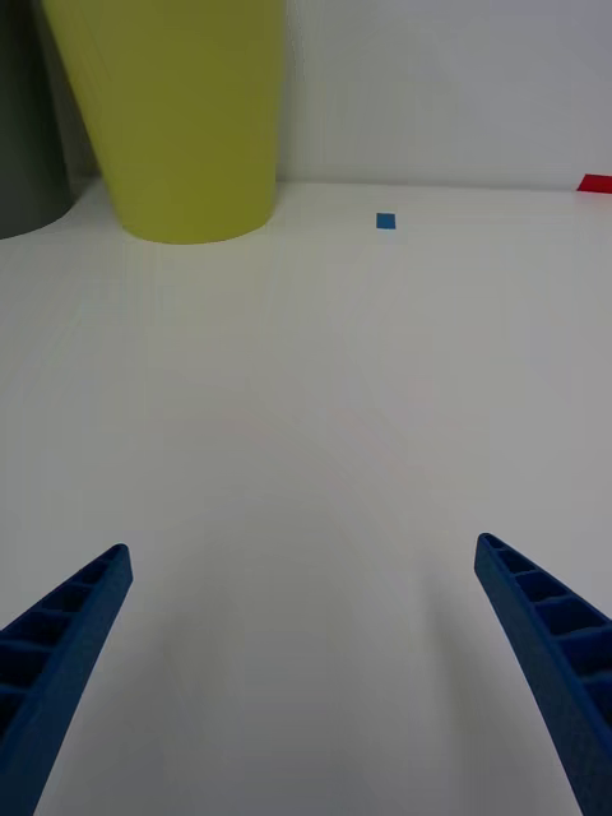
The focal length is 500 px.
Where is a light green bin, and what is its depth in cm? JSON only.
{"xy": [177, 114], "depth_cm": 37.6}
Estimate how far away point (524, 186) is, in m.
0.568
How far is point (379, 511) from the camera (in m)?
0.240
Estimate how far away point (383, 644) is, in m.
0.194
